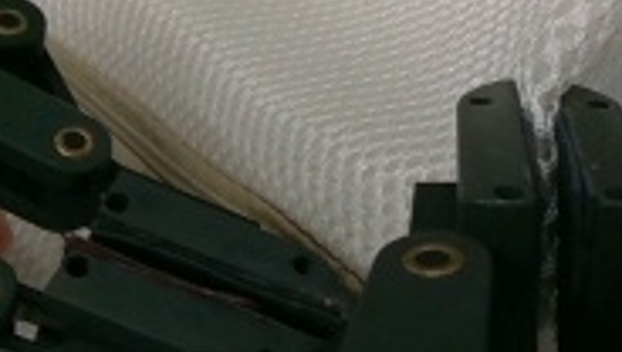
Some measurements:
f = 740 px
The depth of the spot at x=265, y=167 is 14.6 centimetres.
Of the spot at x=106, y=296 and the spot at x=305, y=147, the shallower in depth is the spot at x=106, y=296.
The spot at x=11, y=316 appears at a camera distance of 10.8 centimetres.
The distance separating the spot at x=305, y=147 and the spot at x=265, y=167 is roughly 1.0 centimetres.
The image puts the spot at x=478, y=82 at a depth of 14.4 centimetres.
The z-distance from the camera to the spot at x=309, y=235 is 13.5 centimetres.
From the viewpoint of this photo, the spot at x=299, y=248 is 12.2 centimetres away.
